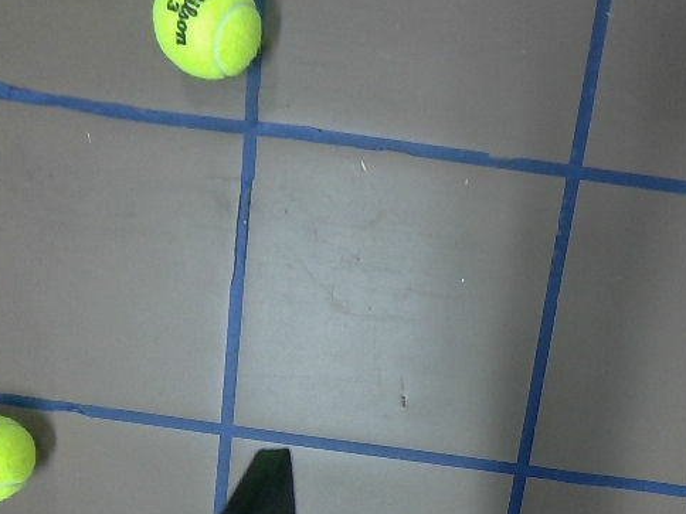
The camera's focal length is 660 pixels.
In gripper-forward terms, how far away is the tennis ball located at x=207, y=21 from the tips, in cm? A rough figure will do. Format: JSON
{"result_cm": 28}

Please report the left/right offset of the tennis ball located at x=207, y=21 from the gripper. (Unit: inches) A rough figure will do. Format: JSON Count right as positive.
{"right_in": -6}

